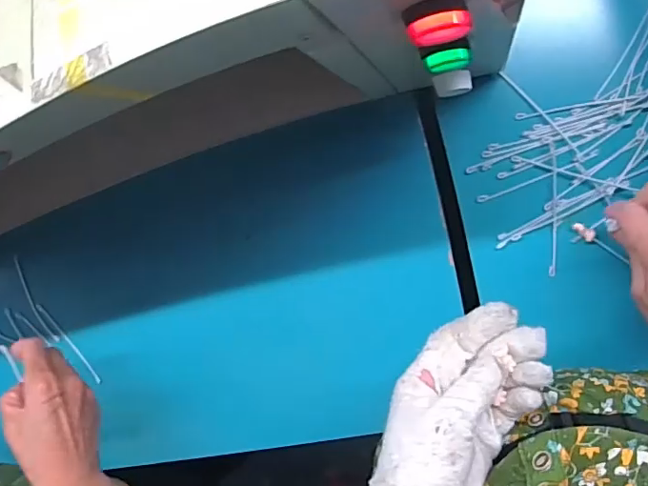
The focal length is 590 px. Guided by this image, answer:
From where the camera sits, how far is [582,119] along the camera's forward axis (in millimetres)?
434

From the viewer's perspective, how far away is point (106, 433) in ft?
1.811

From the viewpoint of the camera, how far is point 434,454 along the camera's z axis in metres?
0.285

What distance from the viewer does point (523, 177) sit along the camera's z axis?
0.449m

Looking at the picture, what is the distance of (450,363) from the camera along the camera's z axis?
1.077 feet

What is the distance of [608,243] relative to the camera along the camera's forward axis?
0.437 metres

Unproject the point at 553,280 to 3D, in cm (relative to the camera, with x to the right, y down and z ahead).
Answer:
(18.5, 2.4, 45.2)

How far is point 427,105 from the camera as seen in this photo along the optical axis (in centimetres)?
45.8

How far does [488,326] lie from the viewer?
33.2cm

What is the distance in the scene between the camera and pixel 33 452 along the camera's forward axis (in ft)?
1.265
